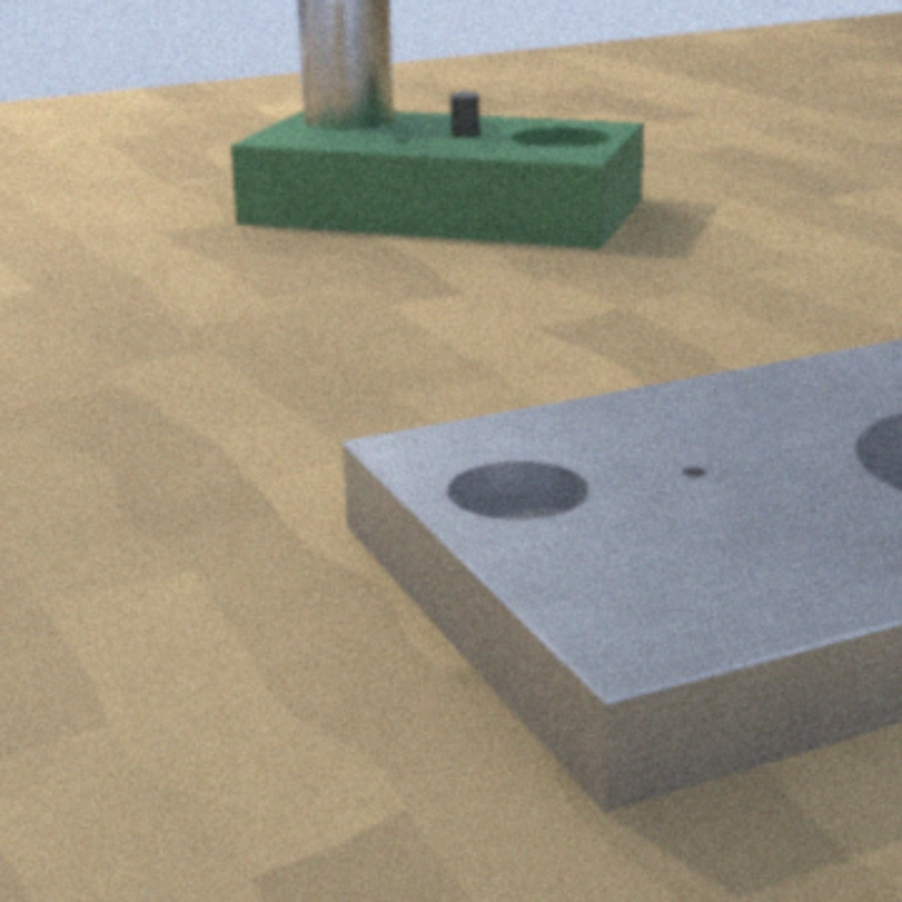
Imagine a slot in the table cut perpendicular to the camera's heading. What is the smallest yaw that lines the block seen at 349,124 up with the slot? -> around 17 deg
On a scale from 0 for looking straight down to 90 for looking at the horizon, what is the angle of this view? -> around 67 deg
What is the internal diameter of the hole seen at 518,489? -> around 0.026 m
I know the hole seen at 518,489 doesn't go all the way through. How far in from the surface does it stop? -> around 0.007 m
